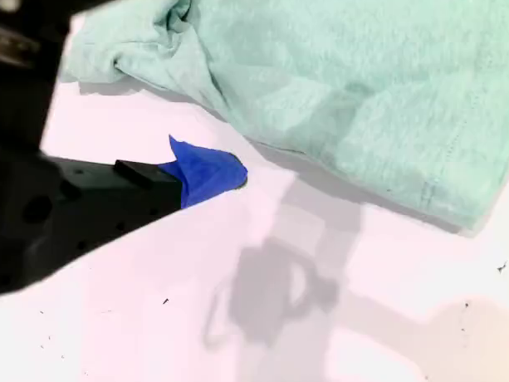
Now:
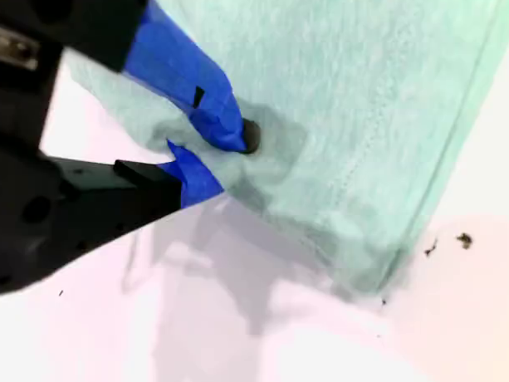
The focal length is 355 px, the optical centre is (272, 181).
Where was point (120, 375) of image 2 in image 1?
[230, 364]
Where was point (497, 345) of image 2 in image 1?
out of view
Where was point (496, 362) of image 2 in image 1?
out of view
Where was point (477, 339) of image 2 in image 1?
out of view
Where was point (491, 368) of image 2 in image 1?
out of view
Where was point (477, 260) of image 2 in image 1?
out of view
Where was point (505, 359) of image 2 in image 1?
out of view
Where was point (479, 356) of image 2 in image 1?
out of view
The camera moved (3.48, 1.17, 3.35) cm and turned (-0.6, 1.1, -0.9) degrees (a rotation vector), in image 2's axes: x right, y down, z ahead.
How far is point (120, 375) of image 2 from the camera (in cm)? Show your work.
In image 1: (230, 364)
Lens distortion: too large to triangulate
Estimated depth ≈ 14.6 cm
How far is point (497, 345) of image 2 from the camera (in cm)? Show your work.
In image 1: out of view, so can't triangulate
Estimated depth ≈ 8.5 cm
